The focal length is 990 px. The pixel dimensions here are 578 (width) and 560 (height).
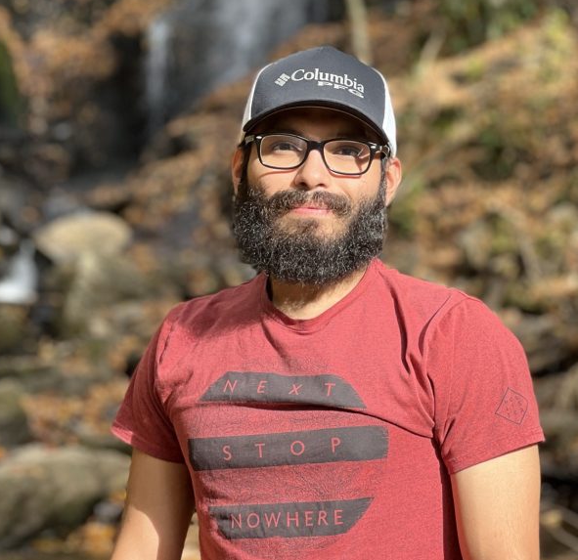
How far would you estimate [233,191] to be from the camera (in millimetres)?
2430

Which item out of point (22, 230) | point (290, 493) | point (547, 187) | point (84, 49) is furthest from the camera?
point (84, 49)

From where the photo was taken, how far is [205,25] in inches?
748

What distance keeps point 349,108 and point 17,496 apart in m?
6.22

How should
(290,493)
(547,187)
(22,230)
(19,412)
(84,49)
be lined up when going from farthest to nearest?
(84,49), (22,230), (547,187), (19,412), (290,493)

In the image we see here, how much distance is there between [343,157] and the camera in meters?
2.10

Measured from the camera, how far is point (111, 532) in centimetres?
776

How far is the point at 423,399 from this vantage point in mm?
1888

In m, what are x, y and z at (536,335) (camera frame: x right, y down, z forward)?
(2.40, 0.54, 9.72)

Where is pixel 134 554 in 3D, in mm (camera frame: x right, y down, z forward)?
(-339, 602, 2197)

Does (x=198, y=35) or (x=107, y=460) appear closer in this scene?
(x=107, y=460)

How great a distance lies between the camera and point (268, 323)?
2074mm

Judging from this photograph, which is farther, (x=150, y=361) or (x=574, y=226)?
(x=574, y=226)

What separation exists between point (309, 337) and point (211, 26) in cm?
1774

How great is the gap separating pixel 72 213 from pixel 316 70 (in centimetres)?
1605

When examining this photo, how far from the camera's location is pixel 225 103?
694 inches

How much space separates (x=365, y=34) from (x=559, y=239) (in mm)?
5080

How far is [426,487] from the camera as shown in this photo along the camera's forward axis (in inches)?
75.2

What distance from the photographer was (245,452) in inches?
76.4

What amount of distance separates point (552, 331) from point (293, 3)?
1107 cm

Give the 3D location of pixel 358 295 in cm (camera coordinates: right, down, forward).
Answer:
(14, 3, 205)

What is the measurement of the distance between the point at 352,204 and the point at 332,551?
711mm

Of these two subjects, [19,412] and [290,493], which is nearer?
[290,493]
